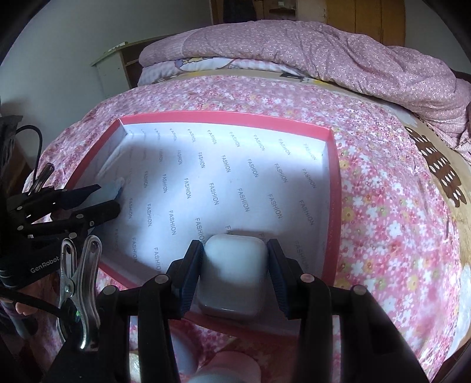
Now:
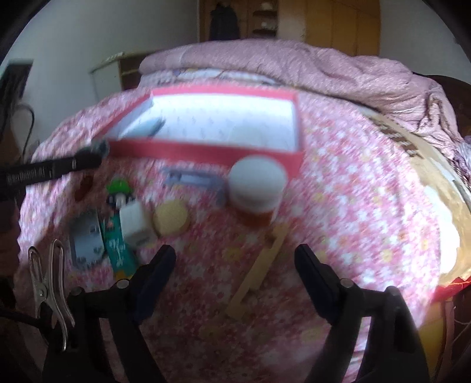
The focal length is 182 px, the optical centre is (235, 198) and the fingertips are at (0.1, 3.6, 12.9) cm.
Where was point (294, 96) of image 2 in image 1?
[329, 134]
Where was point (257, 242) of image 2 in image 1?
out of view
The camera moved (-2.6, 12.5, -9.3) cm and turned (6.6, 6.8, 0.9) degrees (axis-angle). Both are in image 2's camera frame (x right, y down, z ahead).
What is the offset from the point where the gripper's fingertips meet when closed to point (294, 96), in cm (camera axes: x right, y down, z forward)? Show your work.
In image 1: (329, 134)
Lens distortion: too large to triangulate
Depth ≈ 25.6 cm
Right of the camera ≈ 9.7 cm
Down from the camera ≈ -16.8 cm
From the fingertips = (right, down, depth) - fingertips = (9.7, -16.8, 25.6) - (0.1, 3.6, 12.9) = (9.6, -20.4, 12.7) cm
Between the fingers? no
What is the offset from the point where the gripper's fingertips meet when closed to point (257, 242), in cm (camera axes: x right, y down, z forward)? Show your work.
In image 1: out of view, so can't triangulate
Depth ≈ 13.8 cm
Right of the camera = (x - centre x) · depth / focal length = (257 - 235) · 13.8 / 182 = 1.7 cm
Down from the camera = (y - centre y) · depth / focal length = (242 - 198) · 13.8 / 182 = 3.3 cm
From the fingertips = (right, down, depth) - fingertips = (1.7, 3.3, 13.8) - (0.1, 3.6, 12.9) = (1.6, -0.3, 0.9) cm
Between the fingers? maybe
